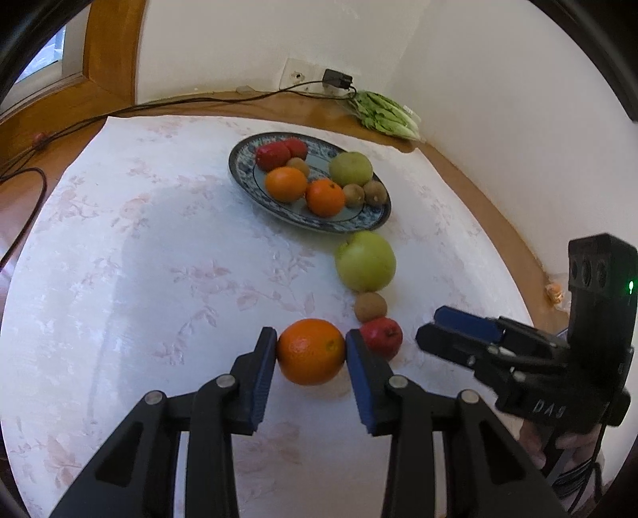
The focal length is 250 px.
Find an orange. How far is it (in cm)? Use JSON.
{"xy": [311, 349], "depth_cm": 10.9}
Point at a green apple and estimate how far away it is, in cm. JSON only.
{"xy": [364, 261], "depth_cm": 16.1}
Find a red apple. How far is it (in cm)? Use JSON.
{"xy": [382, 333], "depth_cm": 14.2}
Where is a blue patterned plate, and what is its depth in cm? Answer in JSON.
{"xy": [366, 218], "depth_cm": 23.6}
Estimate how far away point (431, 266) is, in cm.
24.5
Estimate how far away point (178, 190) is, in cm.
19.0
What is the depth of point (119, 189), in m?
0.17
